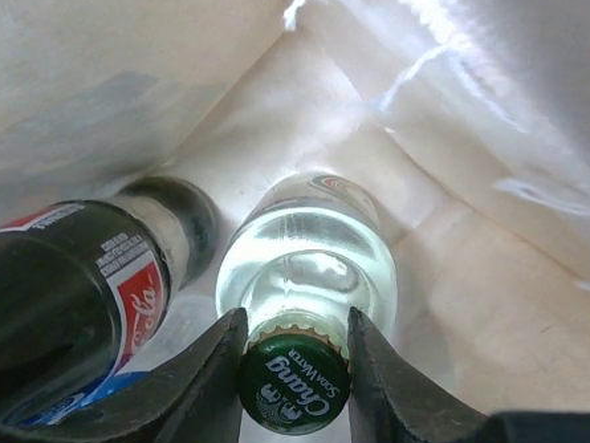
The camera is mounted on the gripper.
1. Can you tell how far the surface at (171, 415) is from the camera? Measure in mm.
Depth: 76 mm.
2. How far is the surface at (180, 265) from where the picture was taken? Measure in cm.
21.7 cm or so.
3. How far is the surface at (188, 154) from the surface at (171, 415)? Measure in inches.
Around 8.7 in, point to point.
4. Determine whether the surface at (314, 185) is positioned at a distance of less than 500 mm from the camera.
yes
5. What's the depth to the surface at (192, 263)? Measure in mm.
Around 244 mm.
